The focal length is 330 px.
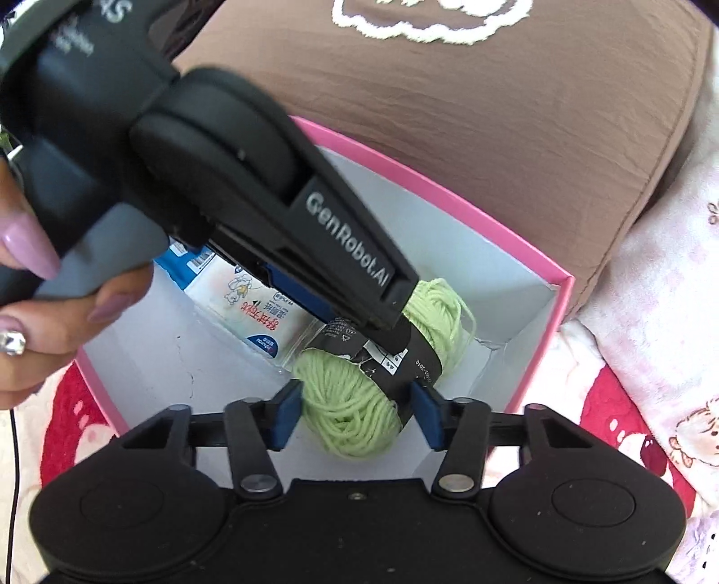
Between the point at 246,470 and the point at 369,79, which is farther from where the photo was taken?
the point at 369,79

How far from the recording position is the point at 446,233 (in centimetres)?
18.5

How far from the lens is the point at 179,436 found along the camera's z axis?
0.070 m

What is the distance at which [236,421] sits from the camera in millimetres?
84

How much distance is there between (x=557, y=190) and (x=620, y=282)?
0.092 metres

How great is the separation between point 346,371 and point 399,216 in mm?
108

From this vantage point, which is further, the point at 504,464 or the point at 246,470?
the point at 504,464

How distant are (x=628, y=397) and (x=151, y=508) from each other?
0.338m

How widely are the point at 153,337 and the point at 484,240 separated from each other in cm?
25.0

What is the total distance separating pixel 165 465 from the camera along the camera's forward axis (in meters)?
0.056

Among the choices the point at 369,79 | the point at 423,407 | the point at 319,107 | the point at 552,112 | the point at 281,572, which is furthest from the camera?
the point at 319,107

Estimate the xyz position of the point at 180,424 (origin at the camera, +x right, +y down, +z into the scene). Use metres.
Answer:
(-0.047, 0.030, 0.076)

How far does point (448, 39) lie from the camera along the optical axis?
5.66 inches

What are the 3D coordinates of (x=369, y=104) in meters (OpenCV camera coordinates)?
(0.008, -0.140, 0.196)

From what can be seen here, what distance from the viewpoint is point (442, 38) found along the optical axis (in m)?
0.145

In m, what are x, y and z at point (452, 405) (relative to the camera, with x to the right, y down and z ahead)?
(0.030, 0.030, 0.100)

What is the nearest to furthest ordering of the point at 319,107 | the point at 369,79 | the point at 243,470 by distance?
the point at 243,470
the point at 369,79
the point at 319,107

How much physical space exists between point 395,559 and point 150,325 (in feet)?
0.880

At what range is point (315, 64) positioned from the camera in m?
0.199

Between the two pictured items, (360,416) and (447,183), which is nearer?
(360,416)

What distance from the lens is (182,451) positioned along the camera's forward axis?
0.064m

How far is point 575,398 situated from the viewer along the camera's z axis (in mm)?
226

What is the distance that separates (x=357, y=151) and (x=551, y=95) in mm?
122
